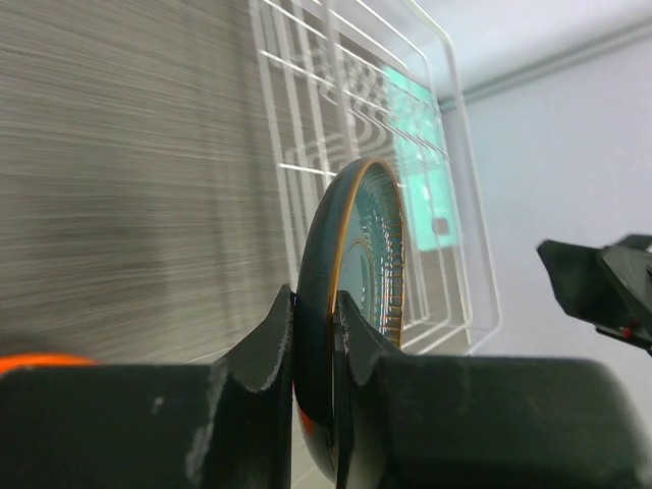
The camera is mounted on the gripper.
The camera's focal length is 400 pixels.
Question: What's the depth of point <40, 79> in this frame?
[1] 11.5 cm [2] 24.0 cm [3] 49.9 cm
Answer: [2]

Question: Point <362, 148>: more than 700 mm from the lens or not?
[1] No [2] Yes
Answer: [1]

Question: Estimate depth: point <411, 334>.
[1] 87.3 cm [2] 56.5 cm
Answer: [2]

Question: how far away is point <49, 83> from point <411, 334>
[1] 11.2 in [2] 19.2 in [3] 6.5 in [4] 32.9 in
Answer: [2]

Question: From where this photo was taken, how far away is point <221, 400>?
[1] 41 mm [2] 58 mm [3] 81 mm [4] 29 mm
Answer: [1]

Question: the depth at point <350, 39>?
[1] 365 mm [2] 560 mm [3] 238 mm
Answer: [2]

